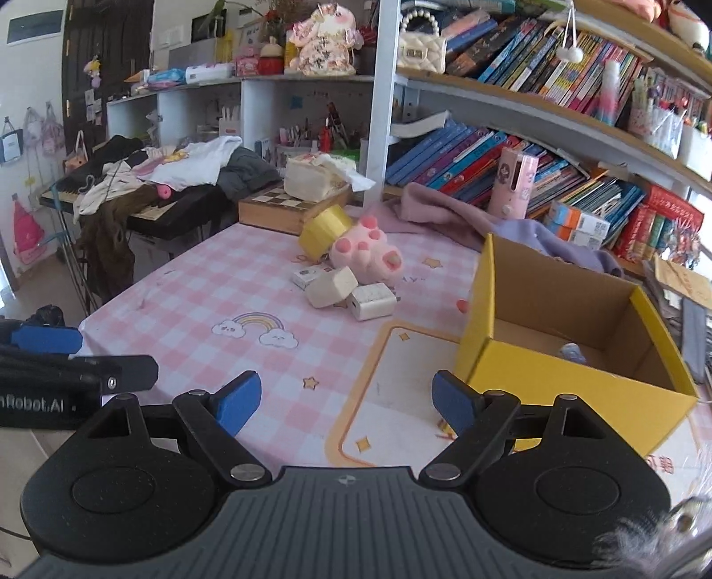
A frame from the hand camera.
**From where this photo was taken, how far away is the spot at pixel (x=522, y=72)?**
The camera is 0.529 m from the spot at pixel (x=522, y=72).

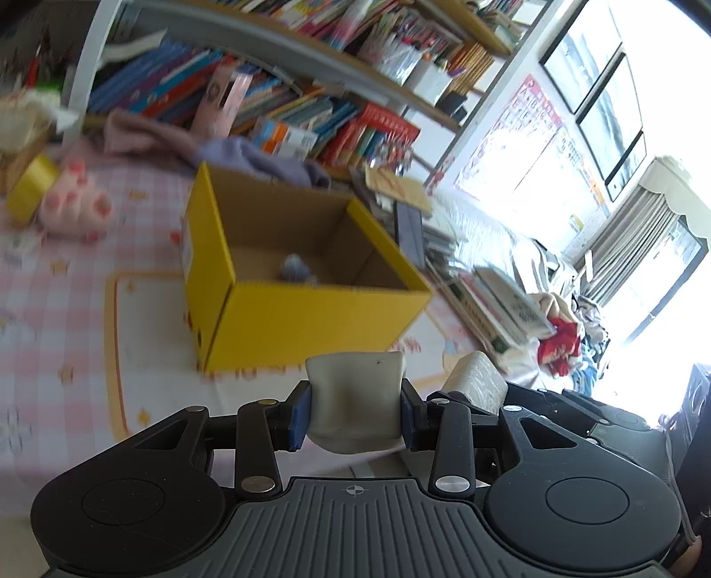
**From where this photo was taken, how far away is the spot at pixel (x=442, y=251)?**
The camera is 0.823 m from the spot at pixel (x=442, y=251).

